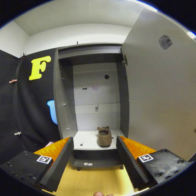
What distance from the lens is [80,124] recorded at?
671 mm

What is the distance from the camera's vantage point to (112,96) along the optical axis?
2.200 ft

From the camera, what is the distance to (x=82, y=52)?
1.309 ft

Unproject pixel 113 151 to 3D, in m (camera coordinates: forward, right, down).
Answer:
(0.578, 0.130, 0.475)

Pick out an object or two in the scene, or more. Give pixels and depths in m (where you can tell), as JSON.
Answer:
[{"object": "open shoe cabinet", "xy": [92, 108], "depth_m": 0.671}, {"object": "brown shoe", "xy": [104, 137], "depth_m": 0.404}, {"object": "floor", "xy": [92, 176]}]

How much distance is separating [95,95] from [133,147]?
1.926ft

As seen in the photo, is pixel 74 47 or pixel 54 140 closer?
pixel 74 47

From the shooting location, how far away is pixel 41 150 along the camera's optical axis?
7.8 centimetres

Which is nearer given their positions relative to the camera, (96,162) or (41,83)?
(96,162)

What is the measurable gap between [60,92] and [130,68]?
35.6 cm

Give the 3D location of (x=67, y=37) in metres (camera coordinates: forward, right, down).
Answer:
(0.863, -0.396, -0.935)

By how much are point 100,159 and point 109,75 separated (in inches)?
28.14

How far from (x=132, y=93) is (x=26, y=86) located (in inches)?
41.15

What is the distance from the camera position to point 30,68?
77.2 cm

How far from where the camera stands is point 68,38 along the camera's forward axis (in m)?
0.864

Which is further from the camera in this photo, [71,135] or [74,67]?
[74,67]

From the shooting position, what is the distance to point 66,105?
1.623 ft

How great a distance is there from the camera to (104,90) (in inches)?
26.43
